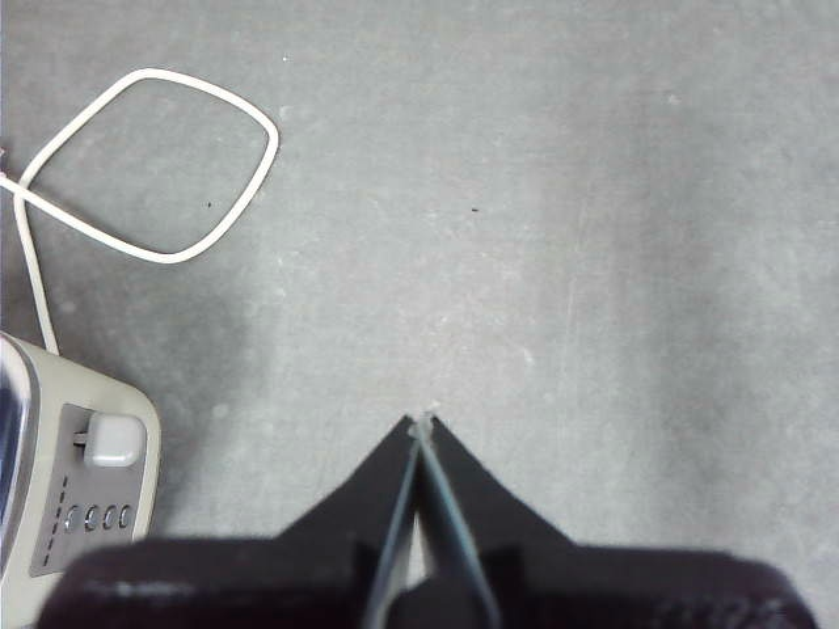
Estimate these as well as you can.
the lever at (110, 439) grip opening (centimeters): 3.3
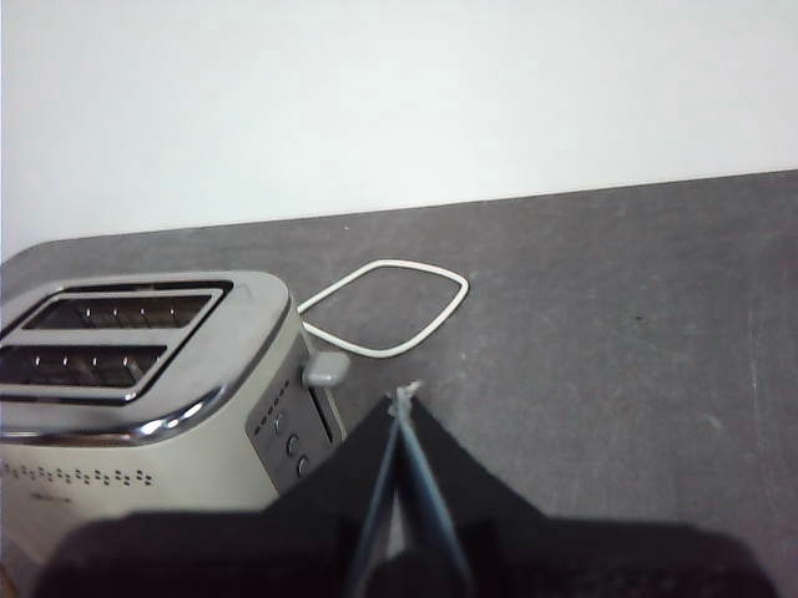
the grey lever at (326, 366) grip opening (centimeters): 2.9
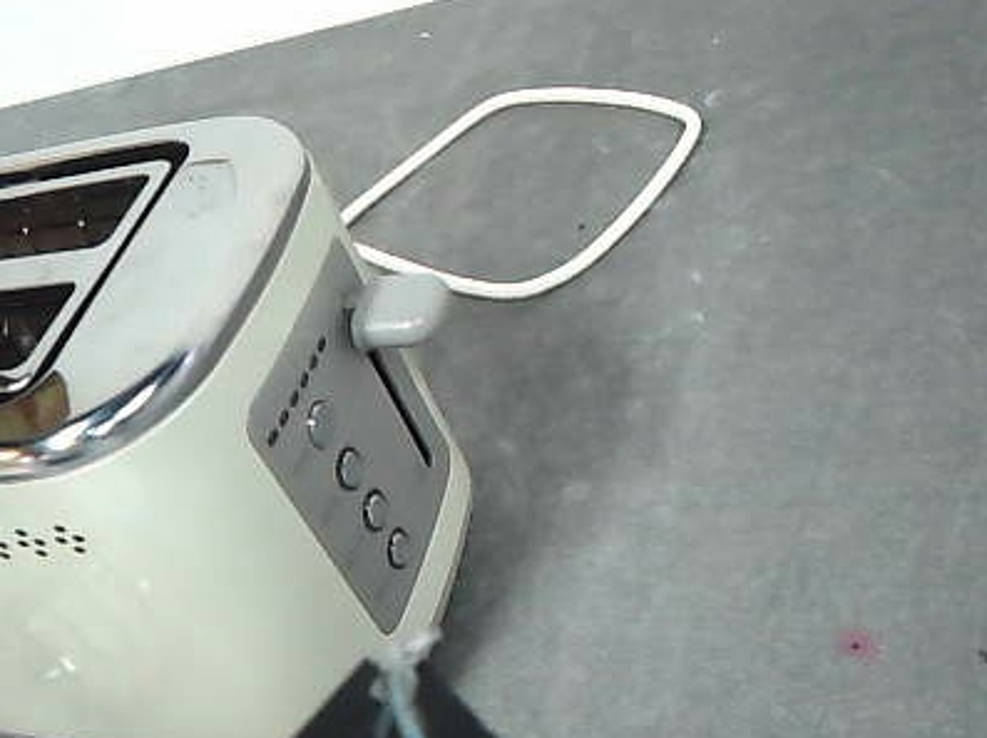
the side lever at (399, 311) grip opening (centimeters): 2.9
